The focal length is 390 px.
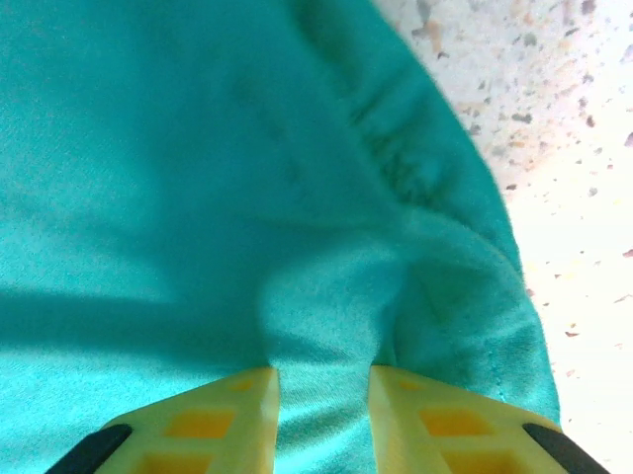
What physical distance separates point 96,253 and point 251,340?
1.44 inches

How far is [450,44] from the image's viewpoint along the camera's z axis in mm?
62

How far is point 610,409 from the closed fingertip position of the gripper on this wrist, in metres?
0.076

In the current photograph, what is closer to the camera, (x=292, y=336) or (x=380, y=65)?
(x=380, y=65)

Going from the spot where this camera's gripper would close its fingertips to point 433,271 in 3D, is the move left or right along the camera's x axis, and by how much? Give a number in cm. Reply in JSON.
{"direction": "right", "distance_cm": 2.2}

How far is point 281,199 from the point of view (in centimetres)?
7.2

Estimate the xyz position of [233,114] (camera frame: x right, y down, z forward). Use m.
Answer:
(-0.014, -0.022, 0.066)

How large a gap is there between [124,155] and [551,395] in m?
0.108

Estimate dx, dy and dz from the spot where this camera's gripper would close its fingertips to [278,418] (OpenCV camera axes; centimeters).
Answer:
(-1.1, 0.9, 0.3)

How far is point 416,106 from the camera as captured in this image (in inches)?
2.52

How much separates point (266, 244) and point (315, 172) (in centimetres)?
1.7

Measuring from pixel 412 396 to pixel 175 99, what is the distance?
0.069m

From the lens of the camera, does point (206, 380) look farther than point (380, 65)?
Yes

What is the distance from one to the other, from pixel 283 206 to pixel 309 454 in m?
0.071

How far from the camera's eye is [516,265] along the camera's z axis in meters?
0.079

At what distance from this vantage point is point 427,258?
0.076m

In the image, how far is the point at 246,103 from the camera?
6.6cm

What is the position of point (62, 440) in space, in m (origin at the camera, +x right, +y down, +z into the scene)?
(-0.067, 0.053, 0.101)

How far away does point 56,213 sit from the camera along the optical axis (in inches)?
2.86

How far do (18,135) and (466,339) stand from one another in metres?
0.093

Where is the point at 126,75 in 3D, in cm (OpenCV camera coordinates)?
(-3.2, -2.8, 6.4)

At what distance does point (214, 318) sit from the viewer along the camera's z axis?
0.275ft

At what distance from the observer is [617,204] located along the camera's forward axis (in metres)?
0.074
